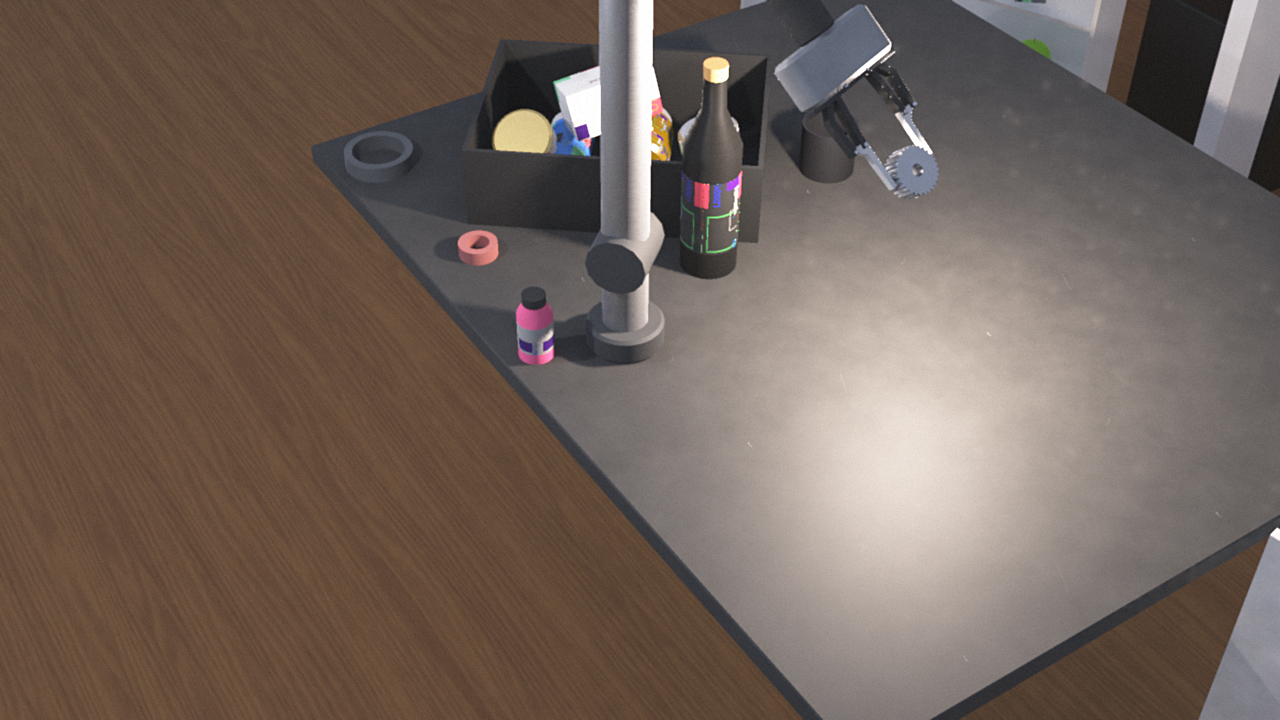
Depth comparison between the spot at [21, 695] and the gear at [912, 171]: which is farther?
the spot at [21, 695]
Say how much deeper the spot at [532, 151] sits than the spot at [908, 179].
about 45 cm
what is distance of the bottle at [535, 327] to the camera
about 190 cm
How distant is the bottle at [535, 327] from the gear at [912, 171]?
about 49 cm
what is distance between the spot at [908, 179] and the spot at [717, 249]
about 41 cm
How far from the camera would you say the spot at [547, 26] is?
about 451 cm
